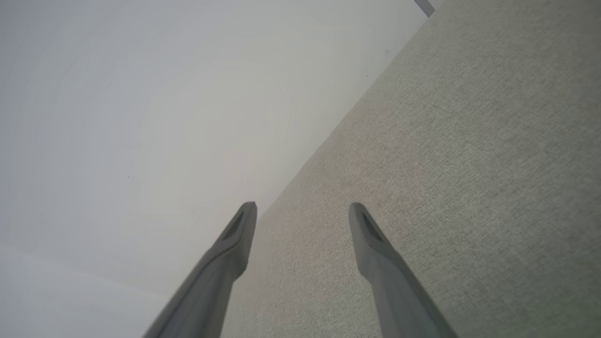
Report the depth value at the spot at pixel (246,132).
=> The spot at pixel (246,132) sits about 58.5 centimeters away.
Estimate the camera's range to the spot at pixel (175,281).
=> 88.6 centimeters.
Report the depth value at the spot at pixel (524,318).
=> It's roughly 10.4 centimeters from the lens.
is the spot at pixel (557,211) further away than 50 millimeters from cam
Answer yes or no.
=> yes
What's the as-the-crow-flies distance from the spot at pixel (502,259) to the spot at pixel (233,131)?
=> It's about 55.3 centimeters.
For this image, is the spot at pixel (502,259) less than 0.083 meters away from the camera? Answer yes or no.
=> no
